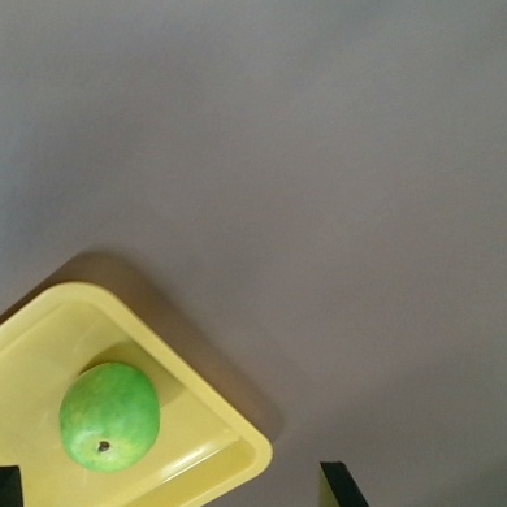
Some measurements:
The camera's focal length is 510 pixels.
How much more forward travel do the fingers need to be level with the bright green round apple at (111, 411)?
(1) 20.2 cm (2) 33.8 cm
1
Where is the bright green round apple at (111, 411) left-right relative to the gripper fingers, and how far?
(1) right 5.6 cm (2) left 5.6 cm
2
